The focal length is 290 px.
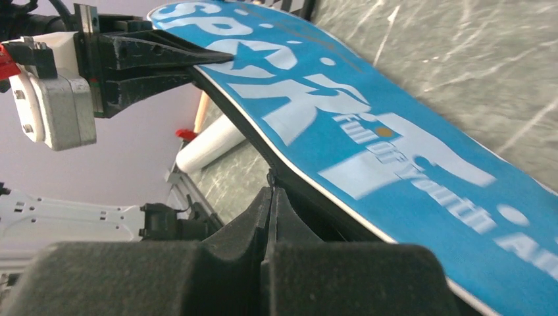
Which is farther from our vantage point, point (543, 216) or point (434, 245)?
point (543, 216)

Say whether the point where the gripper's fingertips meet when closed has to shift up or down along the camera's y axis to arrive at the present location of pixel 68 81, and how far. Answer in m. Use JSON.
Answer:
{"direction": "up", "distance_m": 0.061}

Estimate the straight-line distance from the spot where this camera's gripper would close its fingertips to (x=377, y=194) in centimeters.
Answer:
6.1

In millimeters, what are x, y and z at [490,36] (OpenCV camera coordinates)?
(200, -116, 273)

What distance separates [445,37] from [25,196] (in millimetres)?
592

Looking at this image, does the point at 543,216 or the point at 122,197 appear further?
the point at 122,197

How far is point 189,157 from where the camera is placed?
0.674m

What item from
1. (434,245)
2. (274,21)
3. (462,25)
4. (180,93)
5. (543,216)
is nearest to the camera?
(434,245)

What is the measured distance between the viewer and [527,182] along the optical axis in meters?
0.213

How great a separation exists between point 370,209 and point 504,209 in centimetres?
9.8

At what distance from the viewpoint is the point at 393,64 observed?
351 millimetres

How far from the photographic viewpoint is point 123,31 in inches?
9.20

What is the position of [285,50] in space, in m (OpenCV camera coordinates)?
(0.001, -0.121, 0.324)

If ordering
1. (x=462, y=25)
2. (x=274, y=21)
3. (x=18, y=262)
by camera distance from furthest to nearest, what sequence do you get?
(x=18, y=262) → (x=274, y=21) → (x=462, y=25)

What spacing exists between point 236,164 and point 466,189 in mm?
463

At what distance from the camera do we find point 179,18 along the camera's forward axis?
0.353 m

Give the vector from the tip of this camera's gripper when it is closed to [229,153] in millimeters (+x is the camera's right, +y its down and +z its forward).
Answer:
(-115, -25, 478)

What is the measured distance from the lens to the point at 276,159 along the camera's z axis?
0.177 metres

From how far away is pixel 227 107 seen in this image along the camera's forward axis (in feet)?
0.728

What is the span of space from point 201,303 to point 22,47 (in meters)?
0.187

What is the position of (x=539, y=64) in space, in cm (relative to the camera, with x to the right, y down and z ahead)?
(21.6, -7.8, 24.0)

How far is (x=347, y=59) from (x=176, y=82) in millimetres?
199

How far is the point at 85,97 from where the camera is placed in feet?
0.550

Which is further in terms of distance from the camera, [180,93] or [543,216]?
[180,93]

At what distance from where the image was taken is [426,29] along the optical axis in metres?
0.328

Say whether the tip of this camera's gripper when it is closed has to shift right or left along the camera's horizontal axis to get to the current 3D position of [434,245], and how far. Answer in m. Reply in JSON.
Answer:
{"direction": "right", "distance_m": 0.082}

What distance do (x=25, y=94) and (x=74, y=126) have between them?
1.05 inches
